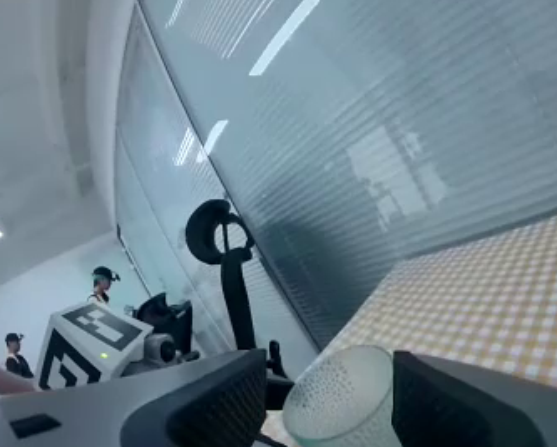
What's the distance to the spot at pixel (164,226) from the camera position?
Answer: 1775 mm.
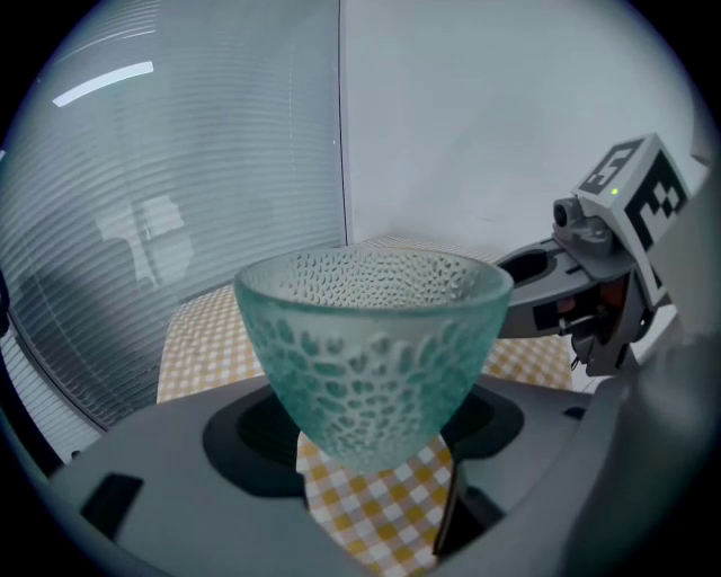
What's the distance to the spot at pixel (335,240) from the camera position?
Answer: 574 mm.
